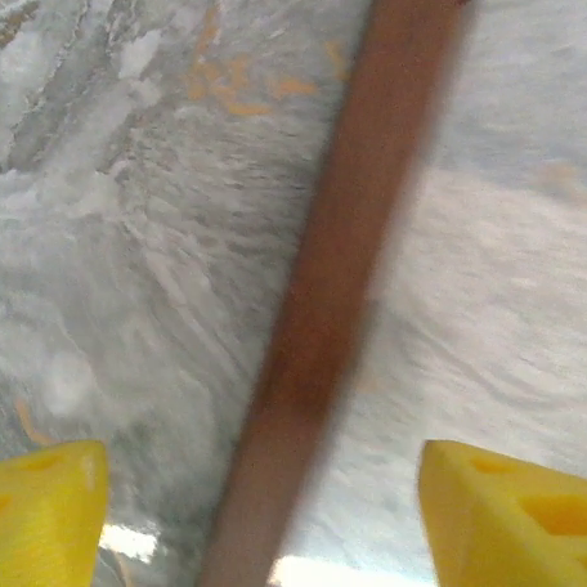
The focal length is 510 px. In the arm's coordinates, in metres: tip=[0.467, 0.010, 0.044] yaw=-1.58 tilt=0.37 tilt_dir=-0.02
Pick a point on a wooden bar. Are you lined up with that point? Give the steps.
Wooden bar: pixel (411, 36)
Spot straight below the gripper: (262, 422)
Offset right in the image ≈ 0.031 m
Offset up in the image ≈ 0.084 m
Image right, in the arm's axes = (cos(yaw), sin(yaw)) = (cos(-1.58), sin(-1.58)) = (-0.009, -1.000)
Image up, in the arm's axes = (-sin(yaw), cos(yaw)) = (1.000, -0.009)
Move = offset right × image right + offset up × image up = 0.031 × (-0.009, -1.000) + 0.084 × (1.000, -0.009) = (0.084, -0.032) m
Goal = tip + move = (0.467, 0.010) + (0.084, -0.032) = (0.551, -0.022) m
Distance to move = √(0.084² + (-0.032)²) = 0.090 m
Lined up (within 0.02 m)? 0.090 ≥ 0.02, so no
